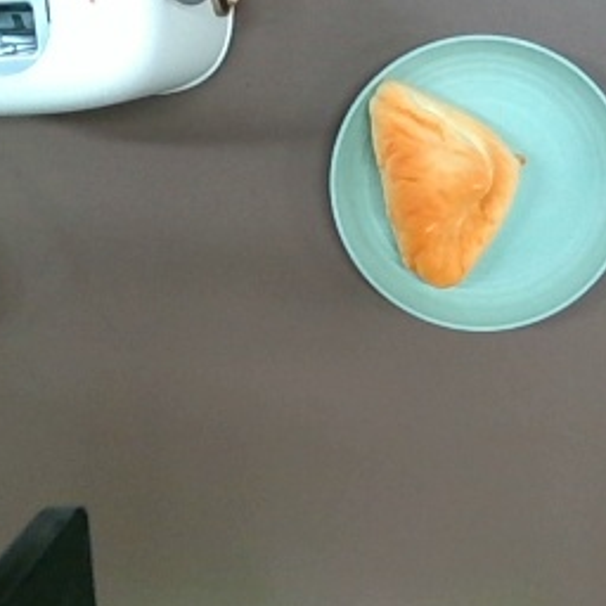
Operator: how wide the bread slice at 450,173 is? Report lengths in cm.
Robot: 9.1 cm
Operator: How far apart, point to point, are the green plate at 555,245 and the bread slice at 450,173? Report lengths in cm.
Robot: 9.9 cm
